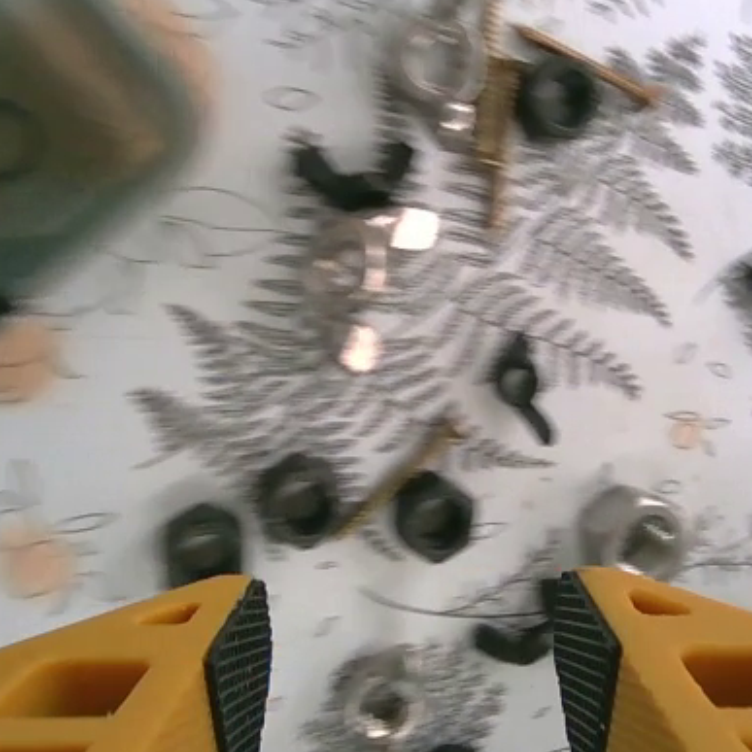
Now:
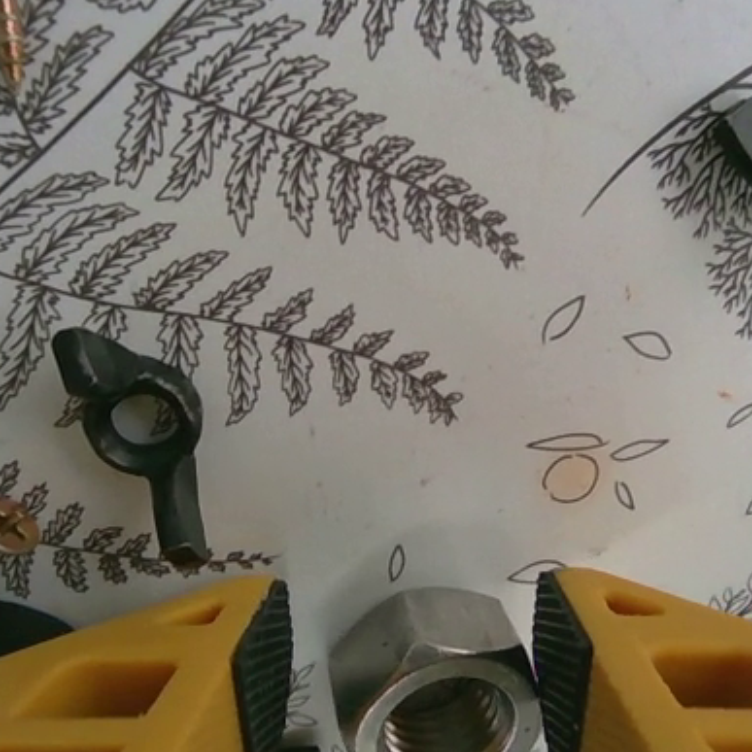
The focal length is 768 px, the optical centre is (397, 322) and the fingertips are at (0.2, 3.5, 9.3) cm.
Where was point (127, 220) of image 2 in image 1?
[520, 294]
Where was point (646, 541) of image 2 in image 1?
[717, 475]
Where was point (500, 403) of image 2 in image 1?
[656, 392]
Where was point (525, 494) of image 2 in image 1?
[665, 442]
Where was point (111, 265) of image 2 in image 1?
[511, 312]
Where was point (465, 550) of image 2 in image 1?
[638, 469]
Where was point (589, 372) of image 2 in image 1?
[694, 381]
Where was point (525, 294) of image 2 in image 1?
[670, 340]
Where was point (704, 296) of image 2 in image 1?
[742, 348]
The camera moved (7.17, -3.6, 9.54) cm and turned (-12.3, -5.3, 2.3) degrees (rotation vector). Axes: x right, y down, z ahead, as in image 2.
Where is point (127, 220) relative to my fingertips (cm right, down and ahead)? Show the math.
Match in image 1: (520, 294)
Lens distortion: small
With the camera's turn undone = (520, 294) rotated by (12.3, 5.3, -2.3) degrees = (595, 116)
Shift in x = 595 - 127 = 468 px
Pixels from centre = 595 - 397 = 198 px
Depth = (focal length * move right - pixels from centre * move ahead) / shift = (768 * 7.17 - 198 * 9.54) / 468 = (5506.56 - 1888.92) / 468 = 3617.64 / 468 = 7.7 cm
Right of the camera = (x - centre x) * depth / focal length = (127 - 397) * 7.7 / 768 = -2.7 cm
Down from the camera = (y - centre y) * depth / focal length = (220 - 322) * 7.7 / 768 = -1.0 cm
Offset = (right, down, depth) - fingertips = (-2.7, -1.0, 7.7) - (0.2, 3.5, 9.3) = (-2.9, -4.5, -1.6) cm
Would the fingertips close on that exact spot? no
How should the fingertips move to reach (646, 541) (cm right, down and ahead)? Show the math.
Match in image 1: (717, 475)
Lens distortion: small
With the camera's turn undone = (717, 475) rotated by (12.3, 5.3, -2.3) degrees = (800, 296)
Shift in y = 296 - 541 = -245 px
Pixels from centre = 296 - 322 = -26 px
Depth = (focal length * move down - pixels from centre * move ahead) / shift = (768 * (-3.6) - (-26) * 9.54) / (-245) = (-2764.8 - (-248.04)) / (-245) = -2516.76 / (-245) = 10.3 cm
Right of the camera = (x - centre x) * depth / focal length = (646 - 397) * 10.3 / 768 = 3.3 cm
Down from the camera = (y - centre y) * depth / focal length = (541 - 322) * 10.3 / 768 = 2.9 cm
Offset = (right, down, depth) - fingertips = (3.3, 2.9, 10.3) - (0.2, 3.5, 9.3) = (3.1, -0.6, 1.0) cm
Would the fingertips close on that exact spot? maybe
